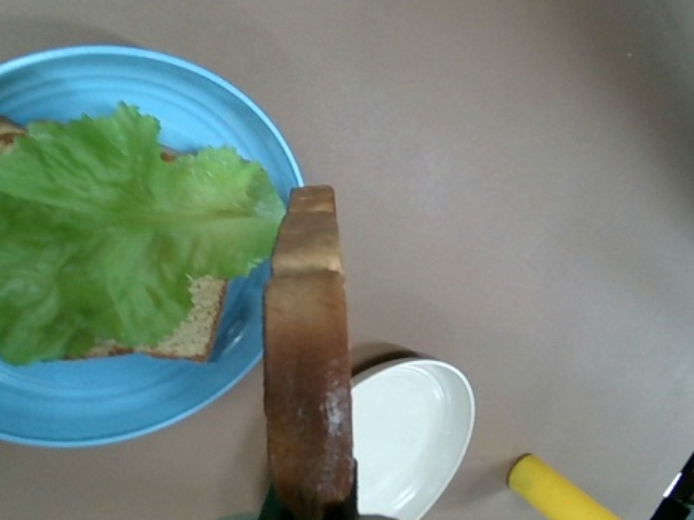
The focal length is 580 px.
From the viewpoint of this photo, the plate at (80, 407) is 30 cm away.
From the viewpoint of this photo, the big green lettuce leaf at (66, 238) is 24 cm away.
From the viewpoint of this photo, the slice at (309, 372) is 12 cm away.
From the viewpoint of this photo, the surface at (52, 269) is 24 cm away.
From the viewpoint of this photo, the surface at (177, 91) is 27 cm away.
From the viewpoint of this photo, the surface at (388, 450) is 49 cm away.
